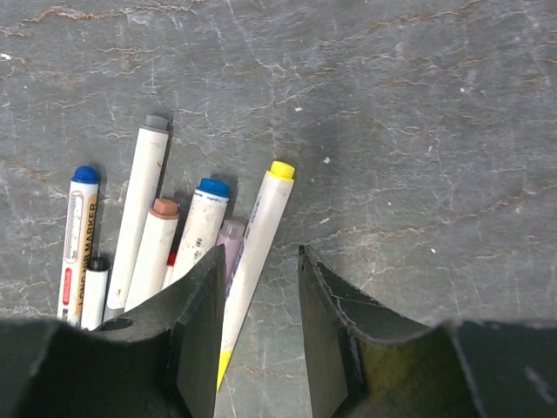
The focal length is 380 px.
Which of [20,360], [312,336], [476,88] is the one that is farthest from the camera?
[476,88]

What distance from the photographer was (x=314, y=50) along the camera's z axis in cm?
16.5

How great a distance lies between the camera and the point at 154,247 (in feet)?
0.548

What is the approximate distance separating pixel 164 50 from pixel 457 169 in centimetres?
14.1

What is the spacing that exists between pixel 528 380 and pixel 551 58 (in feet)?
0.571

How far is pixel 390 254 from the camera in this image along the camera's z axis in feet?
0.570

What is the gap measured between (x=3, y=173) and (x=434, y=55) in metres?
0.211

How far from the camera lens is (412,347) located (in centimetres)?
4.2

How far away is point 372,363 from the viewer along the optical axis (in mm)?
49

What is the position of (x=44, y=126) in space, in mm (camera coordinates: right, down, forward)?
(-114, -40, 178)

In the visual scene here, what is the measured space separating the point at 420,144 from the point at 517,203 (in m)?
0.049

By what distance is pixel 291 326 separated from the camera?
0.182 metres

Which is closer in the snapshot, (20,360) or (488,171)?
(20,360)

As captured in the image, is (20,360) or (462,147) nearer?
(20,360)

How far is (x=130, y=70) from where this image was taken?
0.171 meters

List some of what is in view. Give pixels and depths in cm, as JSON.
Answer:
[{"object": "yellow pen", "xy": [260, 226], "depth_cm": 16.7}]

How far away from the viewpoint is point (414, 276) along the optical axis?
174 mm

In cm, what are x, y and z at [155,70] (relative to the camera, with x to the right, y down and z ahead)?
(-5.7, -6.3, 17.1)
